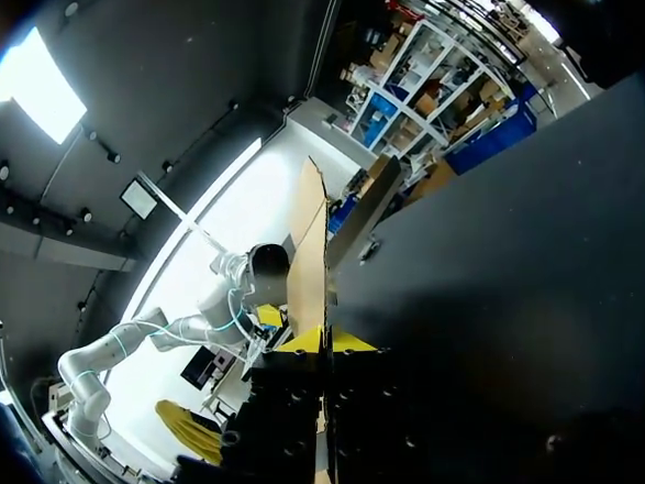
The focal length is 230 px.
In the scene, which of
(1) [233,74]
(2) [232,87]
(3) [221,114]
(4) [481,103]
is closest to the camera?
(4) [481,103]

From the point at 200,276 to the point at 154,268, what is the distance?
0.75 m

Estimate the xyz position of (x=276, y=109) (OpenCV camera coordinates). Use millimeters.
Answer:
(-826, -2346, 3572)

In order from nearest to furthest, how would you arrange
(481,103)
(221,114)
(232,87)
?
(481,103) → (232,87) → (221,114)

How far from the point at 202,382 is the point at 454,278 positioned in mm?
3439

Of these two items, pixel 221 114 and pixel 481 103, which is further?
pixel 221 114

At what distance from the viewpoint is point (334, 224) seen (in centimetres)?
239.3

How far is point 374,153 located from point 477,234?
11.994 feet

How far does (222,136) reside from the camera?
3349 millimetres

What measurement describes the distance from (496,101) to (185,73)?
343.5 cm

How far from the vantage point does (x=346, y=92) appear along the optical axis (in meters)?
3.34

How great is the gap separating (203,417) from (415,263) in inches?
96.72

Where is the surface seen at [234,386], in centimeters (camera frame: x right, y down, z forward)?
(-139.8, 225.8, 293.7)

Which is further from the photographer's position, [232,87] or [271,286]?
[232,87]

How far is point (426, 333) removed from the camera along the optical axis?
0.767ft

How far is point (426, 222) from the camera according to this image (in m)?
0.46

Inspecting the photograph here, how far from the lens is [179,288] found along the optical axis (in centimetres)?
303.0

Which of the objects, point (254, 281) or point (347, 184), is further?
point (347, 184)

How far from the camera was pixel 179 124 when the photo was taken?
2.50m

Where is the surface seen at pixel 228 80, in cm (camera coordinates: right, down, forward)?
(-137.9, -233.6, 255.6)

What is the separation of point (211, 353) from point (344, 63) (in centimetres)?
506.8

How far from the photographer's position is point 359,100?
9.208 ft

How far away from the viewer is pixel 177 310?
2.96 m
